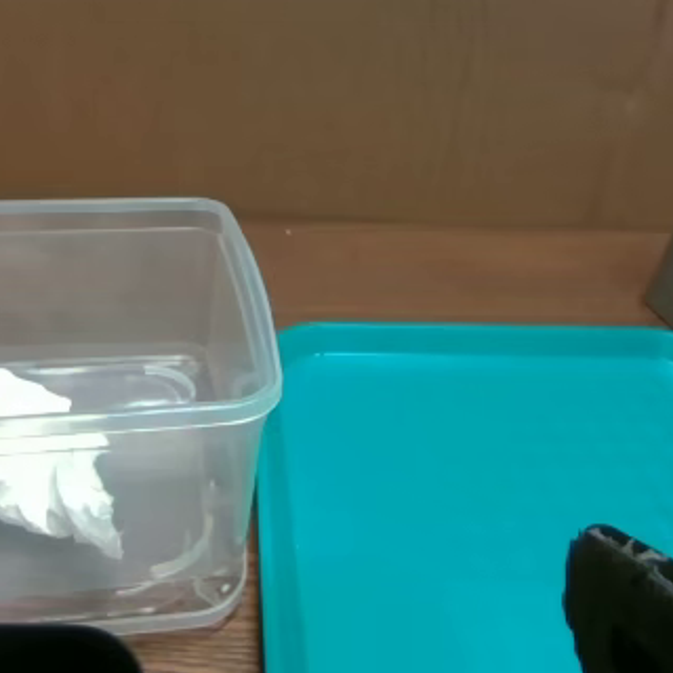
fingertip-to-teal tray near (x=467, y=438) lateral offset (mm) = right by 120
the teal tray distance to camera (mm) = 368
